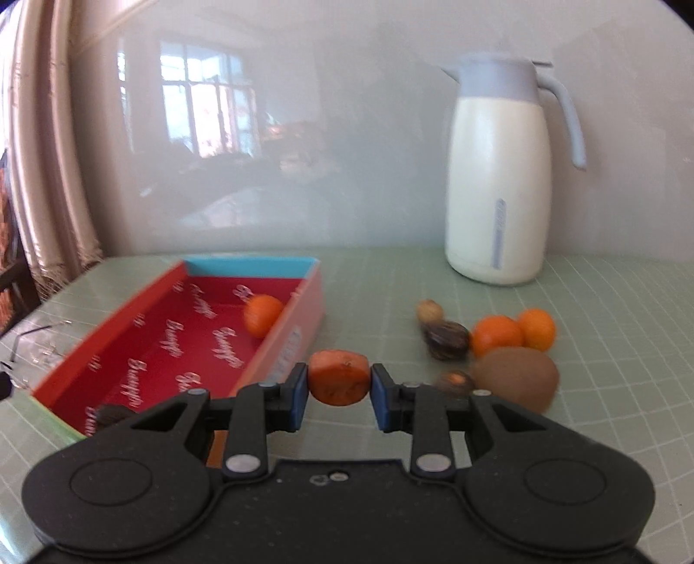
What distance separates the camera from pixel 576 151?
260 millimetres

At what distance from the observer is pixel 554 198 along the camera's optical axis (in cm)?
38.4

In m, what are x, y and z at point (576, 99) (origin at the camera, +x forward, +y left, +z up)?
(0.303, -0.336, 0.281)

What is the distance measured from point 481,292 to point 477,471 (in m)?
0.311

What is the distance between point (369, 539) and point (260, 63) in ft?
1.763

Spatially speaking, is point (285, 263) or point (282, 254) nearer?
point (285, 263)

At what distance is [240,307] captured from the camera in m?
0.343

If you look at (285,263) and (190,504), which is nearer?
(190,504)

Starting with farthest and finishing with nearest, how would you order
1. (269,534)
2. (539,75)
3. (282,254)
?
(282,254) → (539,75) → (269,534)

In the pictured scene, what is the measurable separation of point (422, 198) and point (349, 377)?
0.383 m

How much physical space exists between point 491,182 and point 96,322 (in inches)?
19.83

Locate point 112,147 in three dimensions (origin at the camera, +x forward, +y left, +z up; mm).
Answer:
(501, 479, 312)

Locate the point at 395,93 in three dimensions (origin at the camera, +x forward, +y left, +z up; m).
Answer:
(0.376, -0.075, 0.277)

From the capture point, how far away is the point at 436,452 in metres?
0.060

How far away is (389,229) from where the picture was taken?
0.474 m

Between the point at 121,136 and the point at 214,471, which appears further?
the point at 121,136

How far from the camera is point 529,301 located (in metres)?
0.307

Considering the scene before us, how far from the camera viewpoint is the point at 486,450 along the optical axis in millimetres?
65

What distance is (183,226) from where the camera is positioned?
21.84 inches

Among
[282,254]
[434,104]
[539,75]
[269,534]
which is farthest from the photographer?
[282,254]

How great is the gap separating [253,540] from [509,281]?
0.359 meters

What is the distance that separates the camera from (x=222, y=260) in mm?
330

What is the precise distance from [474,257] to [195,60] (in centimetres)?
53.2
